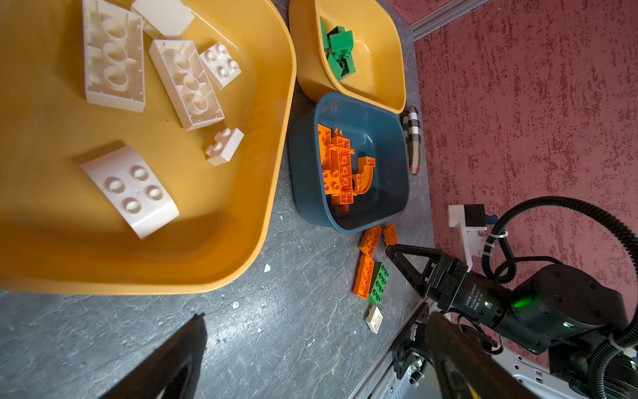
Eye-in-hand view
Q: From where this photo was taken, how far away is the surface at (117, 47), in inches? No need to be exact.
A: 6
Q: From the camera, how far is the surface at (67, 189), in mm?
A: 152
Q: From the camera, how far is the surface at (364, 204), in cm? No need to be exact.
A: 41
